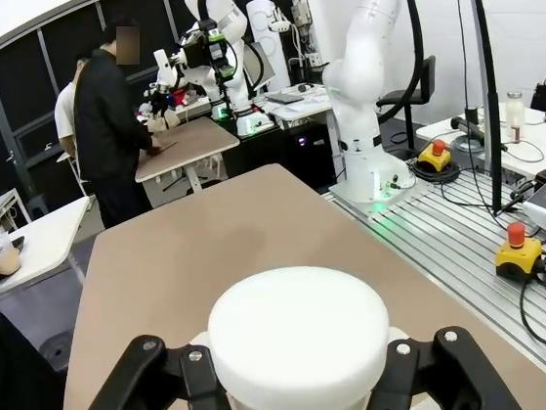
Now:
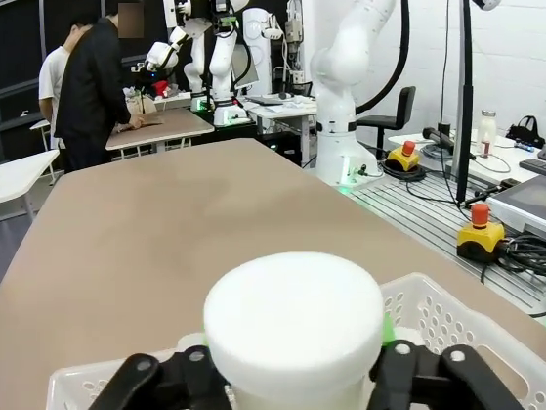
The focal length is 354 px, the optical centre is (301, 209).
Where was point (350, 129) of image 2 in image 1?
[375, 144]
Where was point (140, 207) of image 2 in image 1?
[180, 279]
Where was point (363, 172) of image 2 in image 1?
[396, 185]
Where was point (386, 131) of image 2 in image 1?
[413, 108]
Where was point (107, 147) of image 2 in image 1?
[137, 179]
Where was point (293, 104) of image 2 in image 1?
[314, 98]
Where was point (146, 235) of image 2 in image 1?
[191, 318]
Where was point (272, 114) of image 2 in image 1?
[294, 115]
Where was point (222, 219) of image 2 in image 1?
hidden
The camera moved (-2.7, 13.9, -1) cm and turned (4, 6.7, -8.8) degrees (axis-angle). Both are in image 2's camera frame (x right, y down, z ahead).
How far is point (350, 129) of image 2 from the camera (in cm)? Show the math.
In image 1: (375, 144)
Lens distortion: small
Without the rotation = (375, 144) rotated by (-4, -6.7, 8.8) degrees = (339, 179)
Shift in y = 179 - 129 = 50 px
Pixels from centre = 179 - 209 = -30 px
Depth = (focal length × move down - pixels from centre × move ahead) / shift = (354 × 13.9 - (-30) × (-1)) / 50 = (4920.6 - 30) / 50 = 4890.6 / 50 = 97.8 cm
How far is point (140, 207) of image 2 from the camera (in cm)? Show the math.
In image 1: (180, 279)
Lens distortion: too large to triangulate
Depth ≈ 61.3 cm
